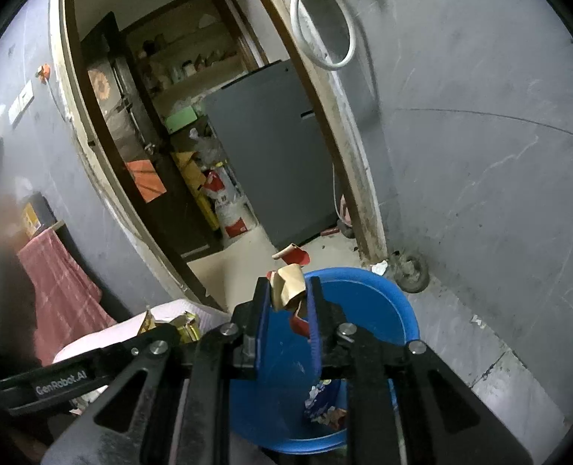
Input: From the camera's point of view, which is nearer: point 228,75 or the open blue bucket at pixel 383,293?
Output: The nearer one is the open blue bucket at pixel 383,293.
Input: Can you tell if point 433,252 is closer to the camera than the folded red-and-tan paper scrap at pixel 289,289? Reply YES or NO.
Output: NO
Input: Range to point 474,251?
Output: Roughly 44.4 centimetres.
